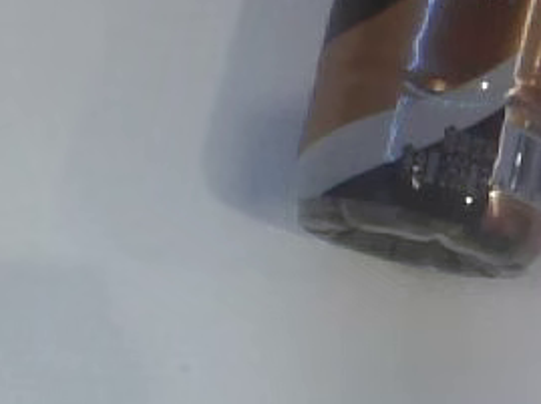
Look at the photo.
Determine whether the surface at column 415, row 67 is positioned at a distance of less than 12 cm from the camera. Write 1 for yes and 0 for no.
0
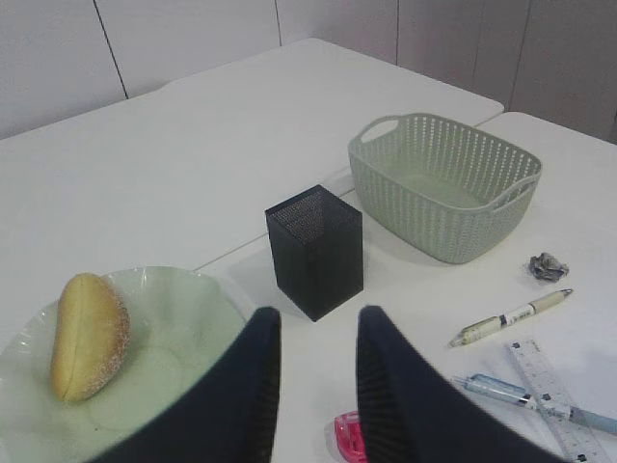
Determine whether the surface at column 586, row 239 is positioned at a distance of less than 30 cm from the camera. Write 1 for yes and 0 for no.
0
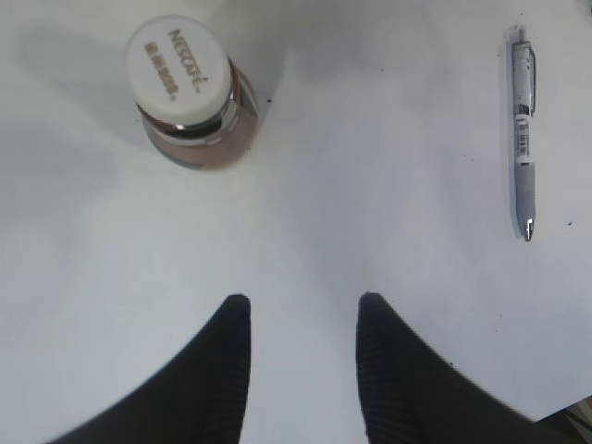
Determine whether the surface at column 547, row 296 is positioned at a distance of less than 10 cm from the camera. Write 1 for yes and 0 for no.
0
